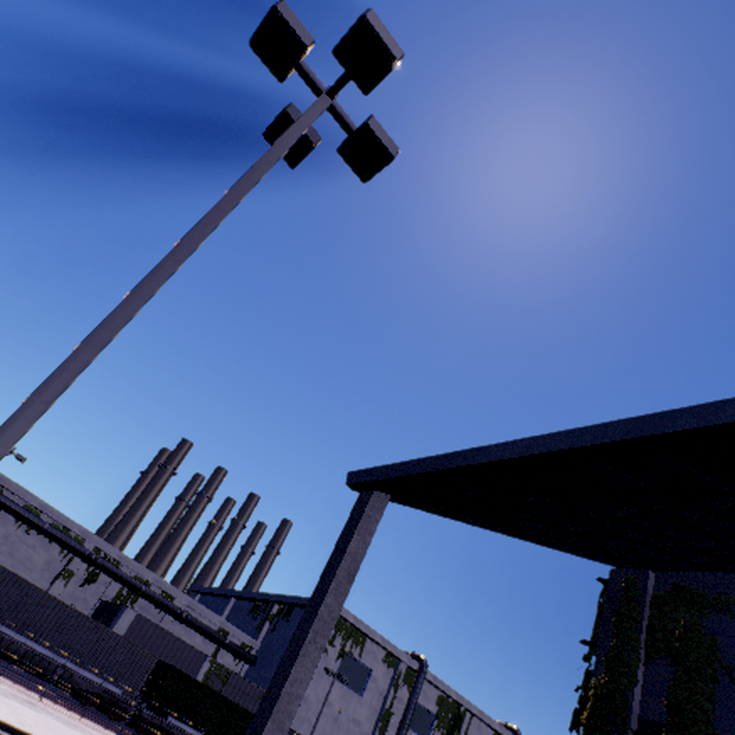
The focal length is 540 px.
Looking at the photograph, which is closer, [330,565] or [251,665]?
[330,565]

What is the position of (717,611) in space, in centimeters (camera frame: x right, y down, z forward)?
(542, 384, 849)

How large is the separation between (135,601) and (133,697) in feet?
61.8

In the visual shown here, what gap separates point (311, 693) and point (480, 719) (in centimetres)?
2256

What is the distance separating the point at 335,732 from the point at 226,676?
11.7 metres

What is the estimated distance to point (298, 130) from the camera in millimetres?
7324

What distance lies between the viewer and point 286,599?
172ft

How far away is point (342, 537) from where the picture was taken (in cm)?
588

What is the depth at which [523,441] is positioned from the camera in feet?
15.6

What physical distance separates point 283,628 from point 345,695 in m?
8.93

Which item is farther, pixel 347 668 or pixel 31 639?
pixel 347 668

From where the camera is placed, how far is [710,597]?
867 cm

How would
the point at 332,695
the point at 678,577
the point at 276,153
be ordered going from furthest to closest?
the point at 332,695 > the point at 678,577 > the point at 276,153

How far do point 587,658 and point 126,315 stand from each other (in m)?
8.97

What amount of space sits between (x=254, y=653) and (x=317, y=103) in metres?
55.8

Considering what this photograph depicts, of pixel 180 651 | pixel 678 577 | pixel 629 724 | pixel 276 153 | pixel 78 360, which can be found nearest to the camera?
pixel 78 360

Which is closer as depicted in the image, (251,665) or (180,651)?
(180,651)

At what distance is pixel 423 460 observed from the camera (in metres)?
5.59

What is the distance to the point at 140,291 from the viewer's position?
5.22 metres

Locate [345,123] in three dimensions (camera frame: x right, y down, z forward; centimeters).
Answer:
(-36, -344, 809)

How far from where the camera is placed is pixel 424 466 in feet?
18.1

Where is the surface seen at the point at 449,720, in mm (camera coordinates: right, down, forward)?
(8446, 36994, 53600)

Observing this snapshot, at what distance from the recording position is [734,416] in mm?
3616
